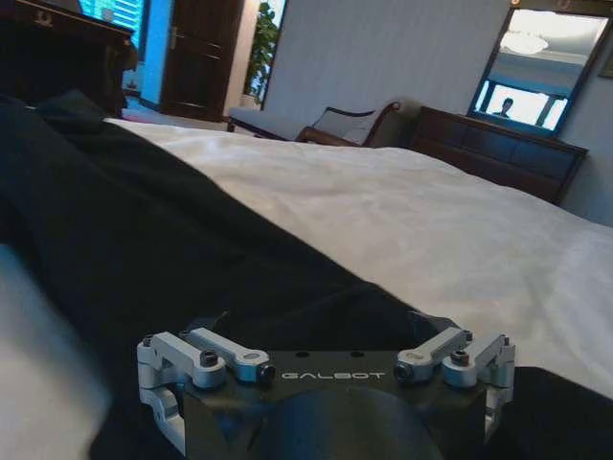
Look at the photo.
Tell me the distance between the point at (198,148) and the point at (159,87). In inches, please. 173.0
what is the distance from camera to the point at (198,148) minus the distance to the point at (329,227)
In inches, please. 6.3
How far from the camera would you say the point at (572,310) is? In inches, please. 15.3
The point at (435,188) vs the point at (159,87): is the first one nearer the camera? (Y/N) Y
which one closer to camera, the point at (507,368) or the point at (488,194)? point at (507,368)
